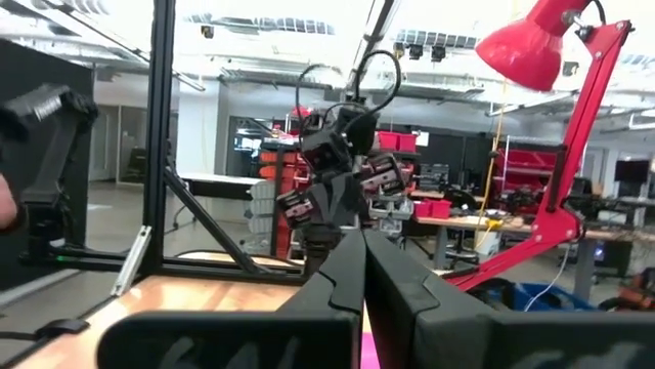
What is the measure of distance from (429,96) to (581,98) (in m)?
5.06

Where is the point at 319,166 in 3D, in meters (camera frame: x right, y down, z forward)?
(-0.015, -0.028, 0.465)

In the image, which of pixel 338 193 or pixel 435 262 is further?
pixel 435 262

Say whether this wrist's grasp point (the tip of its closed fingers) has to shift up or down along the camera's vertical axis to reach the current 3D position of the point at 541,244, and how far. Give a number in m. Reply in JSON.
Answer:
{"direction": "down", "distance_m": 0.062}

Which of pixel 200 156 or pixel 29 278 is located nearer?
pixel 29 278

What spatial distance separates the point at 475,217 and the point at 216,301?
8.676 ft

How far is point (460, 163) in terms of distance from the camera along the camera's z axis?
5.11m

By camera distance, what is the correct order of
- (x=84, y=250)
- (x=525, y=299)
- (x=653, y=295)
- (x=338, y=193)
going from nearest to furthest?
(x=338, y=193), (x=84, y=250), (x=653, y=295), (x=525, y=299)

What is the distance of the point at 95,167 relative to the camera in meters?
4.63

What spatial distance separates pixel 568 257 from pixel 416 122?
2738mm

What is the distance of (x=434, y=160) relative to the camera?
5.11 m

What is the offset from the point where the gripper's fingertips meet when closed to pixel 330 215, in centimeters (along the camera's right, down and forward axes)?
(-1.1, 1.8, 30.0)

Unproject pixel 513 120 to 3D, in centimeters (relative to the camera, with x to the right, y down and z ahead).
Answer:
(296.1, -106.3, 527.7)

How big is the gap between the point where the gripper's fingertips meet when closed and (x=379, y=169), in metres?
0.34

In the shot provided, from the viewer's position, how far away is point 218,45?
4937 mm

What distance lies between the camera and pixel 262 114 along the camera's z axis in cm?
537.0

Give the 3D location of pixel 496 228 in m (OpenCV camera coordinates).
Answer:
(1.323, 0.333, 2.594)

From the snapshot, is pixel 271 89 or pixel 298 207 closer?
pixel 298 207

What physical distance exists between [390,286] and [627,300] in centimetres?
343.1

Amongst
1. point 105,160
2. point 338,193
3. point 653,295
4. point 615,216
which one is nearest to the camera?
point 338,193

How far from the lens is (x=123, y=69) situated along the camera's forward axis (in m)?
4.80

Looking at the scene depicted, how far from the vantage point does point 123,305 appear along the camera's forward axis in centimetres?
61.8

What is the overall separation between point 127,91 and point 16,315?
11.370 ft

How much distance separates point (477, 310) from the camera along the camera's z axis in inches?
2.14

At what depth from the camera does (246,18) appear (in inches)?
164.98

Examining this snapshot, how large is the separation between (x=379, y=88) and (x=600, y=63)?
198.40 inches

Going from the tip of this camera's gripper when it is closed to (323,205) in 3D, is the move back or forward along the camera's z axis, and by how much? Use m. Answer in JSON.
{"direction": "forward", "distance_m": 0.323}
